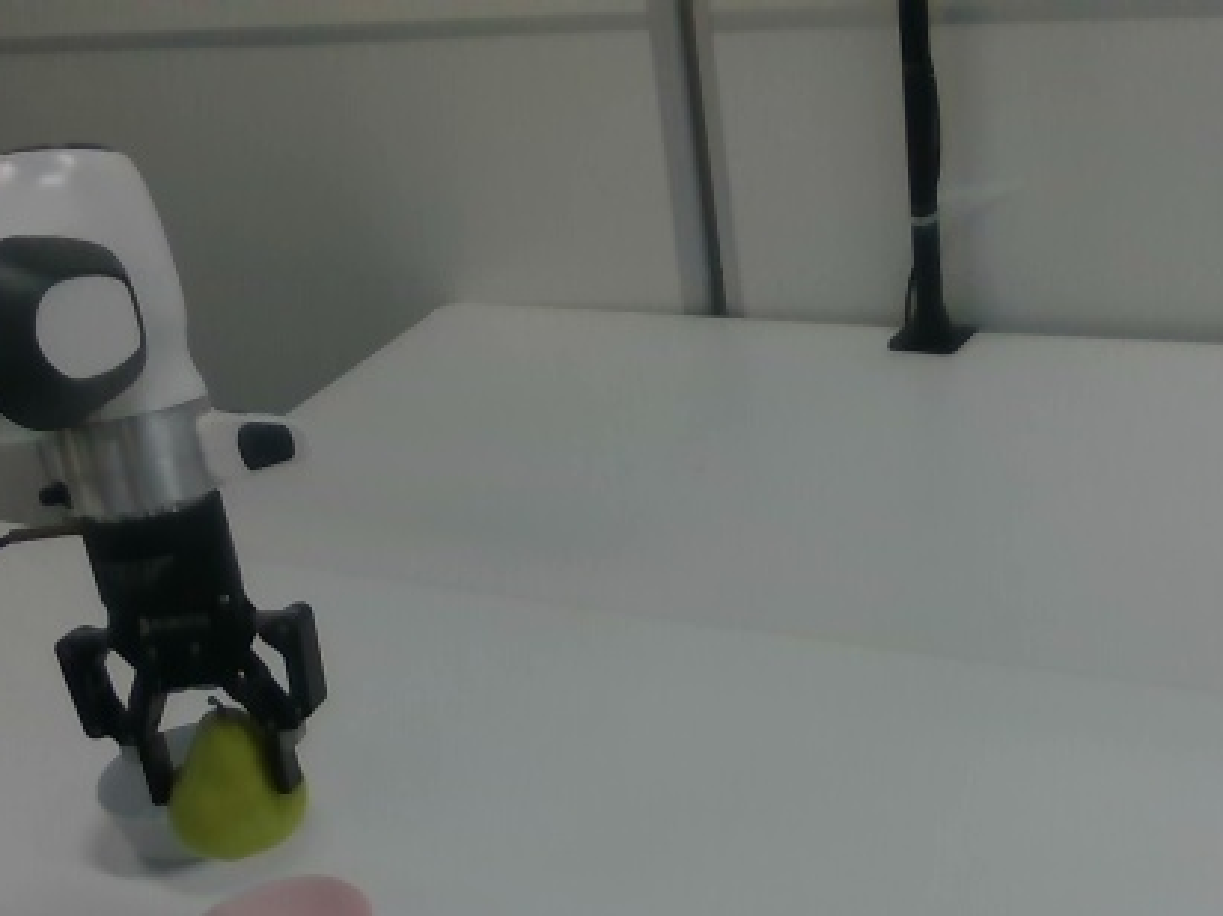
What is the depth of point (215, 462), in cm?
94.6
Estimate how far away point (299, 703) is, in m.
0.988
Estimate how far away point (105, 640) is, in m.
0.999
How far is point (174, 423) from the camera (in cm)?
92.5
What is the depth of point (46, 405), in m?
0.832
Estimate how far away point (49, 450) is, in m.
0.931
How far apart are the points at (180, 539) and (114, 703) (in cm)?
13.3
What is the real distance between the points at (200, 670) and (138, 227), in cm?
23.7
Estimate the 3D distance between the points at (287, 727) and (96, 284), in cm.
26.5
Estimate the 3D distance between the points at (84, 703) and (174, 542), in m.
0.125
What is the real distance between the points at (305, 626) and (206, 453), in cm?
10.8
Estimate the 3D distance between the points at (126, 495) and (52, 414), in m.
0.090
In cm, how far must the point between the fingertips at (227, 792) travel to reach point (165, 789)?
3.6
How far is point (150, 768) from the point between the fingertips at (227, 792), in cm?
4.5
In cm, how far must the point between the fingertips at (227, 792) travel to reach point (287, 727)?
6.2
